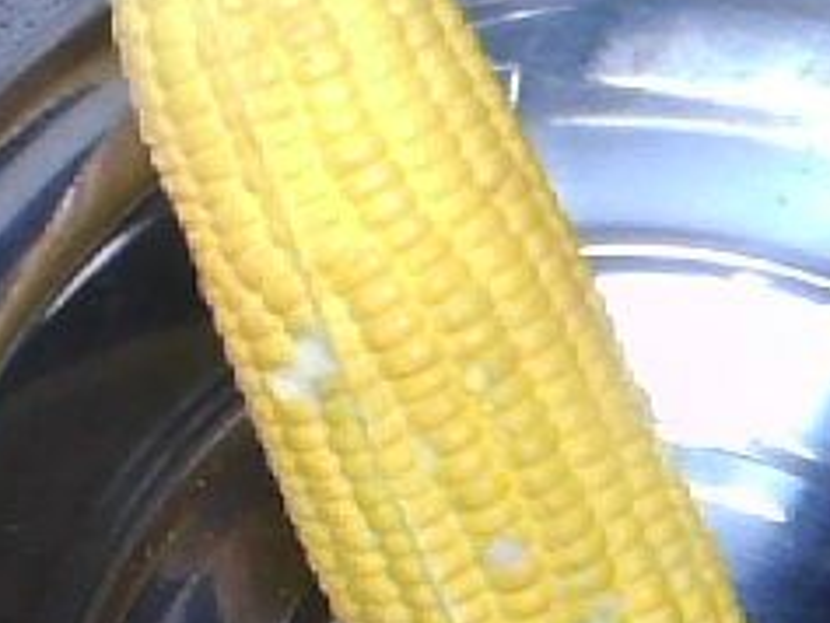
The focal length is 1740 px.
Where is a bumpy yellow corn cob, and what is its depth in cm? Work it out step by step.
Position in the image: (520, 568)
Opposite edges: (242, 384), (571, 235)
Size in pixels = √((571 − 242)² + (384 − 235)²) = 361 px
Physical size ≈ 4.6 cm
Distance from the camera = focal length × physical size ÷ size in pixels = 1740 × 4.6 ÷ 361 = 22.2 cm
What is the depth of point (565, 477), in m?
0.218
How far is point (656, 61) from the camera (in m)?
0.263
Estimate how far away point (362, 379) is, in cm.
21.3
